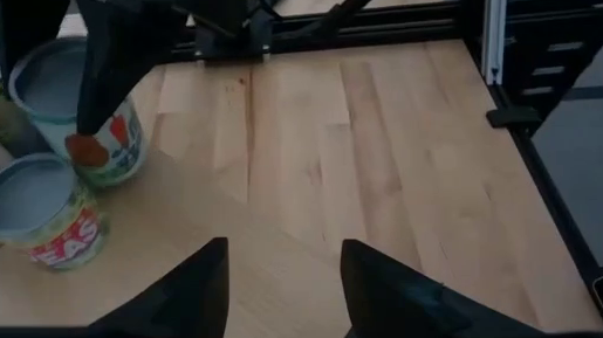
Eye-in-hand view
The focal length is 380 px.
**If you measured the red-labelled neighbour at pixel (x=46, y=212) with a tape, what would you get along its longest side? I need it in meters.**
Around 0.079 meters, longest side.

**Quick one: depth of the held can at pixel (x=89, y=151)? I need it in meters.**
Somewhere near 0.237 meters.

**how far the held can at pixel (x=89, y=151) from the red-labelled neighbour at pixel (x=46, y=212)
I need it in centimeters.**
About 4.5 centimeters apart.

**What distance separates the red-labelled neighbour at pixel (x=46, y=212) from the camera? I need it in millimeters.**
228 millimeters.

